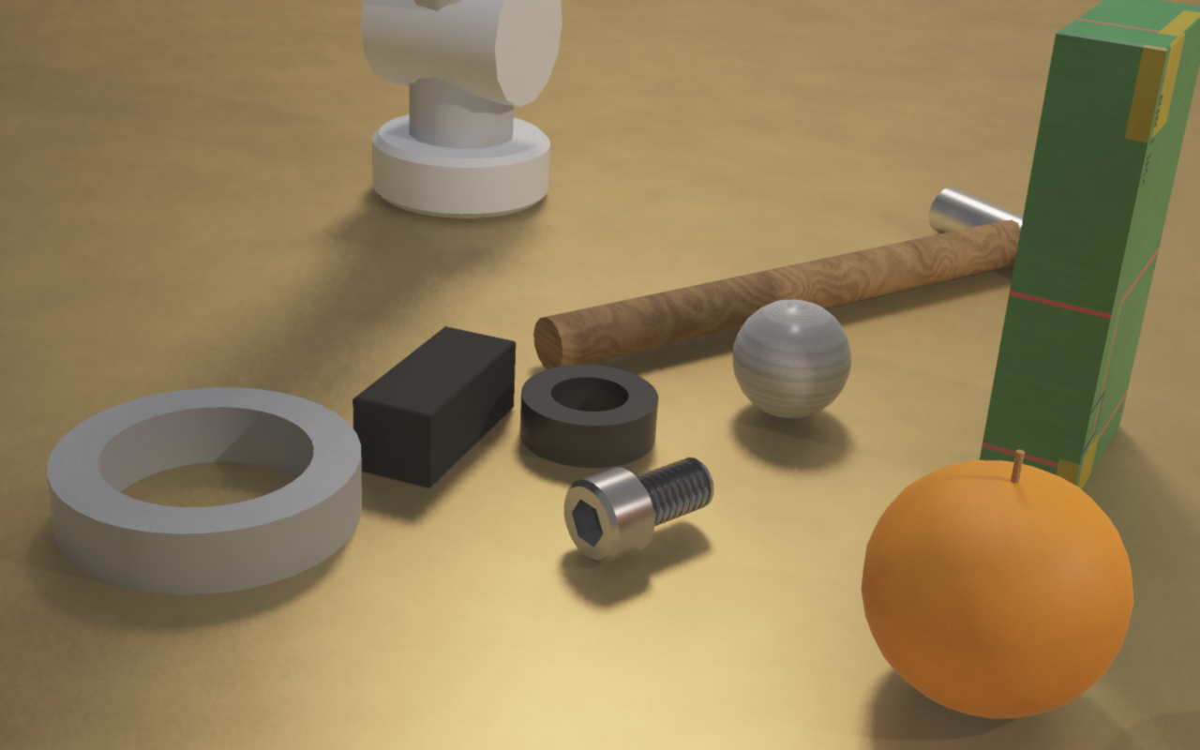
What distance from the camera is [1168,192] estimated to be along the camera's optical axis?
622 millimetres

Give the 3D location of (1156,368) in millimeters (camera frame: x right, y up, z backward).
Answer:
(264, 3, -732)

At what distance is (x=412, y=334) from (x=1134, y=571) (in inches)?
13.27

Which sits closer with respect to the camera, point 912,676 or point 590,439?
point 912,676

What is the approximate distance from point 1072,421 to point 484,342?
0.237 m

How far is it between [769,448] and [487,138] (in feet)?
1.037

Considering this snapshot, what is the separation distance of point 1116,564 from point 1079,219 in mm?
157

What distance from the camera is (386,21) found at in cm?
84.6

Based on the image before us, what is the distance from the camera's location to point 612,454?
0.615 m

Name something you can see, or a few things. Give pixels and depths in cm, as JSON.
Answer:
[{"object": "box", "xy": [1091, 232], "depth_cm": 56.2}, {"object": "bolt", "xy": [632, 506], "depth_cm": 54.0}]

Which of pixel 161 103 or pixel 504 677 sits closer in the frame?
pixel 504 677

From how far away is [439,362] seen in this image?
62.2 centimetres

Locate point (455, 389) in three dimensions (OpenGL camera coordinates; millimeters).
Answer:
(-56, -6, -601)

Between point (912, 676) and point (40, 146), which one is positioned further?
point (40, 146)

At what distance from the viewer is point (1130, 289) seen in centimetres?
59.5

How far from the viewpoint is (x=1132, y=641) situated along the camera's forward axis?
52.5 cm

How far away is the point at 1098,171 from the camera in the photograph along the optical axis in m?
0.553

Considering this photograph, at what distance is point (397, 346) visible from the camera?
2.330 ft
